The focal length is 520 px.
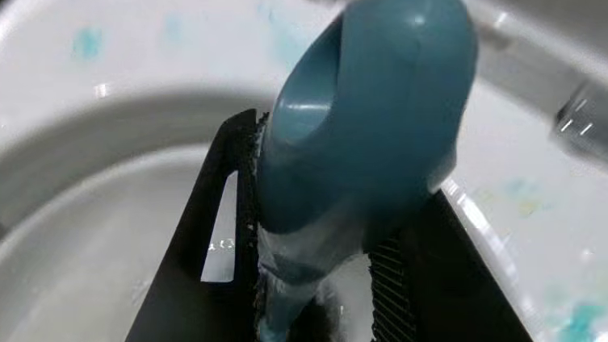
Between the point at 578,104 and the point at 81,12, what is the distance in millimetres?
233

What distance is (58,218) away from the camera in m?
0.282

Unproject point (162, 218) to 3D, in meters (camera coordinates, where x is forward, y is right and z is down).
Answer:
(0.321, -0.089, 0.030)

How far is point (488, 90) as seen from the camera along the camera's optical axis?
24.2cm

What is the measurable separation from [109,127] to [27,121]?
3.8cm

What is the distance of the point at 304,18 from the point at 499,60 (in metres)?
0.092

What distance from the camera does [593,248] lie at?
8.67 inches

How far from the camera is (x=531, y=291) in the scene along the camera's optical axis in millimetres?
214

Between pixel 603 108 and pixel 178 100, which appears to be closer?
pixel 603 108

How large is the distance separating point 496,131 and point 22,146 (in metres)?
0.217

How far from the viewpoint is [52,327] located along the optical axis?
1.027 ft

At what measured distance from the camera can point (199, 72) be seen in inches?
9.51

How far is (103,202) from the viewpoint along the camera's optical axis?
0.293 meters

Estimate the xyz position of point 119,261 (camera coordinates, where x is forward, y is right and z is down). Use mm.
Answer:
(324, -118, 58)

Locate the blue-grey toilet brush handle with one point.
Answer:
[374, 110]

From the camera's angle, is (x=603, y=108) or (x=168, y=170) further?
(x=168, y=170)

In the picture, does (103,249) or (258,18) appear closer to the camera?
(258,18)

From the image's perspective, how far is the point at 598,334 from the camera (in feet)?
0.687
